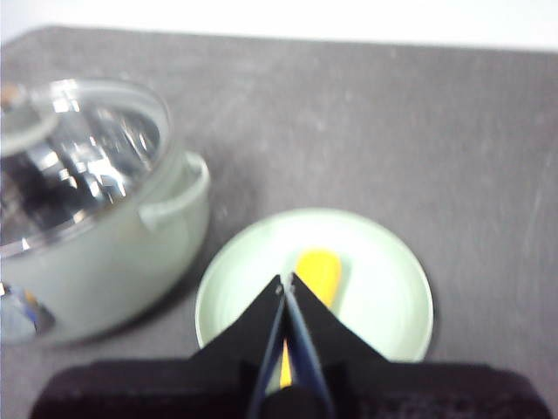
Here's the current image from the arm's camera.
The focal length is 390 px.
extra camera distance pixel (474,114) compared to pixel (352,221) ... 0.132 m
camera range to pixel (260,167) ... 0.508 m
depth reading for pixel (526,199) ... 0.421 m
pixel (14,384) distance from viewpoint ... 0.340 m
